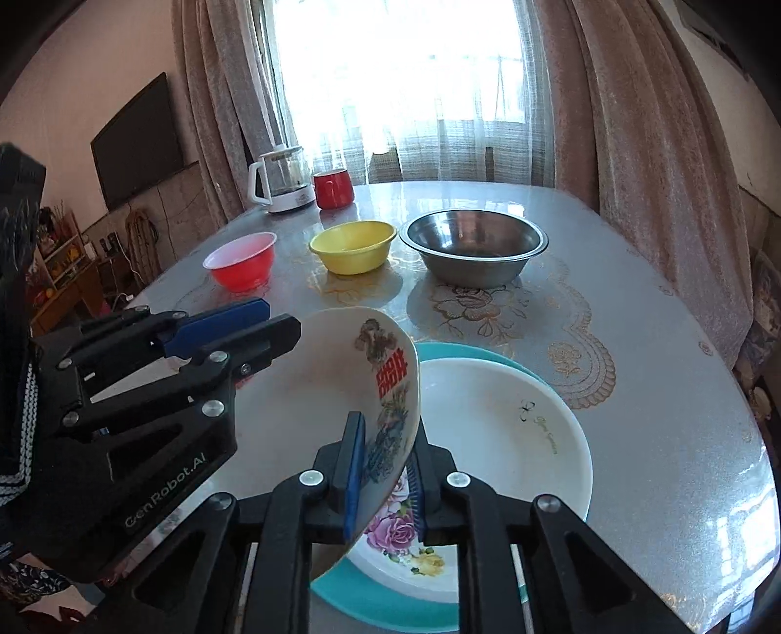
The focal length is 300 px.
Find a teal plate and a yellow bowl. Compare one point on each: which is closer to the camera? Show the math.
Teal plate: at (356, 595), depth ≈ 11.1 cm
Yellow bowl: at (348, 251), depth ≈ 33.1 cm
Comparison: 11.1 < 33.1
Closer to the camera: teal plate
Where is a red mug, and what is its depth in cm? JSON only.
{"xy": [335, 192], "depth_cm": 59.6}
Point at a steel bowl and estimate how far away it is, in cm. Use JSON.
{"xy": [467, 247], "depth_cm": 36.7}
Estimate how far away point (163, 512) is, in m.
0.053
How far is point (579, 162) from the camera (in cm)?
66.9
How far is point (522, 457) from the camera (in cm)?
15.9
